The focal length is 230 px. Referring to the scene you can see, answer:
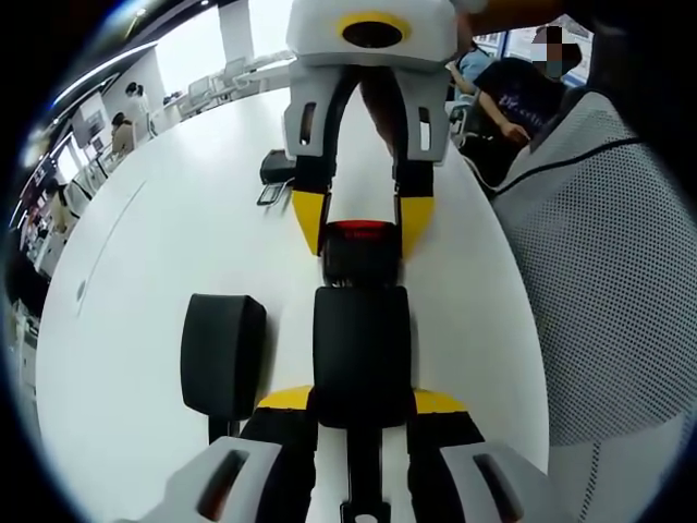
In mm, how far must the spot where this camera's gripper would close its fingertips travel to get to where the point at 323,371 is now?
27

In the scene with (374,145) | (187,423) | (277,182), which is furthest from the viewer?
(374,145)

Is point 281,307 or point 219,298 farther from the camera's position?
point 281,307

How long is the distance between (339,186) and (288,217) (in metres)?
0.059

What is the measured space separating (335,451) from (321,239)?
14.1 centimetres

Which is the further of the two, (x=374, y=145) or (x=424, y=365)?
(x=374, y=145)

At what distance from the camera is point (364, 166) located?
0.231 m

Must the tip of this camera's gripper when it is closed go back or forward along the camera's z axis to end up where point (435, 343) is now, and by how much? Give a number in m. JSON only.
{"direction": "forward", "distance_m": 0.024}

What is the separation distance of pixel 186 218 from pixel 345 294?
21.7 cm

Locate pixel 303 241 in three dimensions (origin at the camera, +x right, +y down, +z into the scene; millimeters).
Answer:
(-45, -31, 179)

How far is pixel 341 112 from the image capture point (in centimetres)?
12.6

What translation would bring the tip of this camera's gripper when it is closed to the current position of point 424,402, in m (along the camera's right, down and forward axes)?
(0.024, -0.006, -0.029)

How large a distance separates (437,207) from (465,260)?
2.40 inches

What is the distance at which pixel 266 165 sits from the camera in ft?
0.678

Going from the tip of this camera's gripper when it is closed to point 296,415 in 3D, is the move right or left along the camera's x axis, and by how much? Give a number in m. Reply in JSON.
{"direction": "left", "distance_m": 0.028}

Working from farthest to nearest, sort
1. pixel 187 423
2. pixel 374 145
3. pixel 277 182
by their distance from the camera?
1. pixel 374 145
2. pixel 277 182
3. pixel 187 423

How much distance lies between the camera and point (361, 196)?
0.205m

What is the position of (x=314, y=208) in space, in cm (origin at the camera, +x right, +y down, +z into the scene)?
(-3.0, -4.7, 14.5)

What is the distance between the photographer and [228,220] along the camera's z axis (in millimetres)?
194

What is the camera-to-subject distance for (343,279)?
147 mm

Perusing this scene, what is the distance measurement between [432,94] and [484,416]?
202 mm

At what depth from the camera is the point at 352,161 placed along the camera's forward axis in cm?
23.5

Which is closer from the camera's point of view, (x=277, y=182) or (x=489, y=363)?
(x=489, y=363)

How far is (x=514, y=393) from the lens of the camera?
11.9cm

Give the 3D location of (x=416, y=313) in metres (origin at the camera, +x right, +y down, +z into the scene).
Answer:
(0.038, 0.022, 0.150)

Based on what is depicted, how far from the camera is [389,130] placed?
0.462 ft

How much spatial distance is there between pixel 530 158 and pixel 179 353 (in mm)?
375
